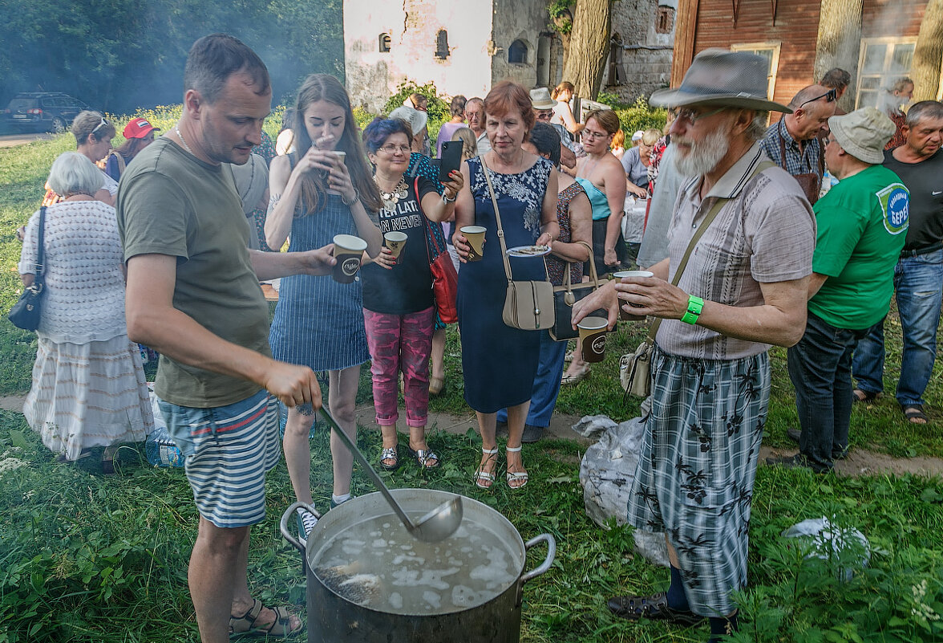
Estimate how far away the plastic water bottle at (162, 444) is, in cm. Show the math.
Endpoints: (163, 426), (163, 467)
Real span ≈ 25.5 cm
Apparent span = 467 - 426 = 41 px
Focal length ≈ 640 px
Depth = focal length × real span / apparent span = 640 × 25.5 / 41 = 398.0 cm
